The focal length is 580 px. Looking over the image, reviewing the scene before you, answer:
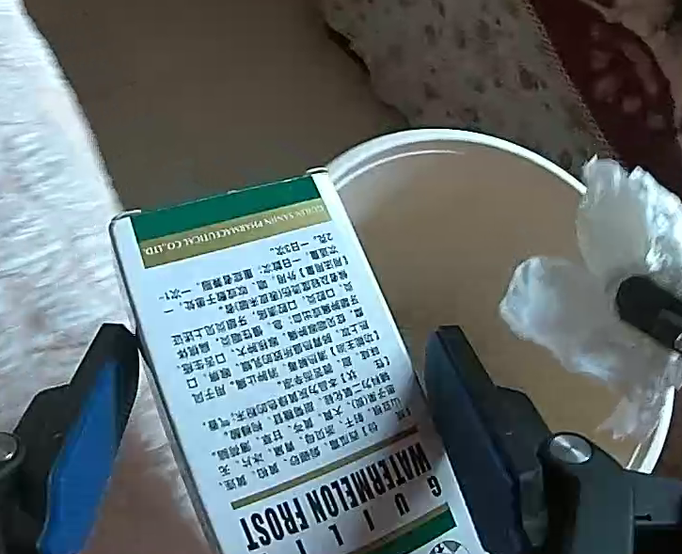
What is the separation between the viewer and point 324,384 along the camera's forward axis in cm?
10.6

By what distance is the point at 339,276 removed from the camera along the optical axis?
0.12 meters

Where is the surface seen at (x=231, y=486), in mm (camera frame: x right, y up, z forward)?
(-18, -37, 95)

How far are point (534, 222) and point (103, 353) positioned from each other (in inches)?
13.88

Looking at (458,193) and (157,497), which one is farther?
(458,193)

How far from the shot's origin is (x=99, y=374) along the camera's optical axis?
0.10 metres

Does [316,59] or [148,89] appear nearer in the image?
[148,89]

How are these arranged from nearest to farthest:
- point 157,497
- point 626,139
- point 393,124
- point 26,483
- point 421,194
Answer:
1. point 26,483
2. point 157,497
3. point 421,194
4. point 626,139
5. point 393,124

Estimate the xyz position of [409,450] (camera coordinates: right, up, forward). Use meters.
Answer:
(0.014, -0.033, 0.107)

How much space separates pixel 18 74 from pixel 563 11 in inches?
19.39

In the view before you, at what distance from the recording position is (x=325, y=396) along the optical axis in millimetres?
106

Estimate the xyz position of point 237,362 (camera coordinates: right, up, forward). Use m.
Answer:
(-0.018, -0.016, 0.102)

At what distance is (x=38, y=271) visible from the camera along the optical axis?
169 millimetres

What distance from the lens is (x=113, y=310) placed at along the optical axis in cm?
17.0

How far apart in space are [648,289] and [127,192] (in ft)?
2.18

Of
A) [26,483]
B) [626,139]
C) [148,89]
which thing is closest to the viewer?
[26,483]

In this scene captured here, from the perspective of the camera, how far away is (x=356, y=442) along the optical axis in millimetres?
104

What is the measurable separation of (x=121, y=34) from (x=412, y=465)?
36.14 inches

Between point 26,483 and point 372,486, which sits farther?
point 372,486

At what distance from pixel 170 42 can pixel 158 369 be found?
87.7cm

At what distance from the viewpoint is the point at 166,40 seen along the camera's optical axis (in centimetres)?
84.5

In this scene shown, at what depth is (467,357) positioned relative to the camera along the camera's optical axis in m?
0.11

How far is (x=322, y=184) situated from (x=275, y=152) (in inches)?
27.31
